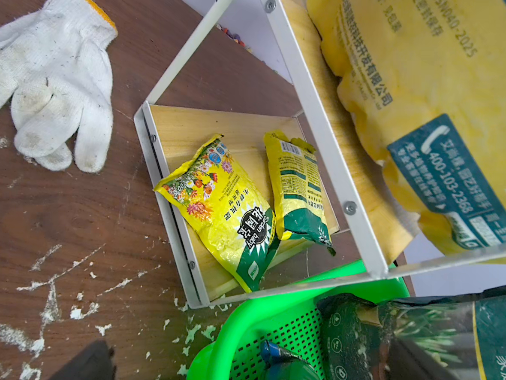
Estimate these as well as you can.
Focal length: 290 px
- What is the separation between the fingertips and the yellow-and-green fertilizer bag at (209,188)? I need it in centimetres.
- Close to 19.8 centimetres.
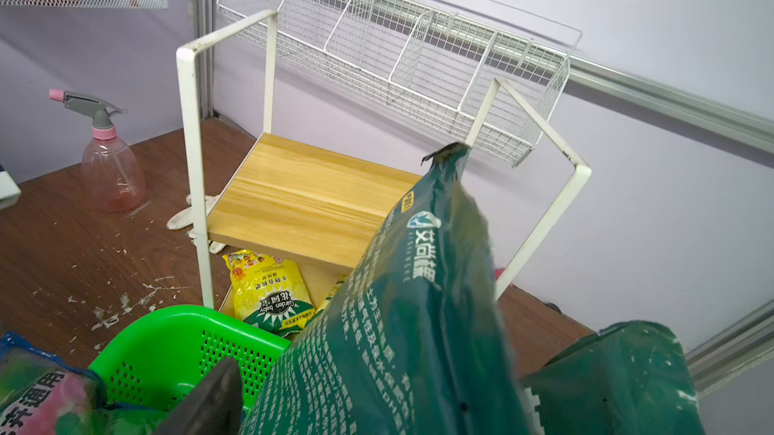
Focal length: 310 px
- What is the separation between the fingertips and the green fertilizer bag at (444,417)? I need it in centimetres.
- Close to 3.7 centimetres.
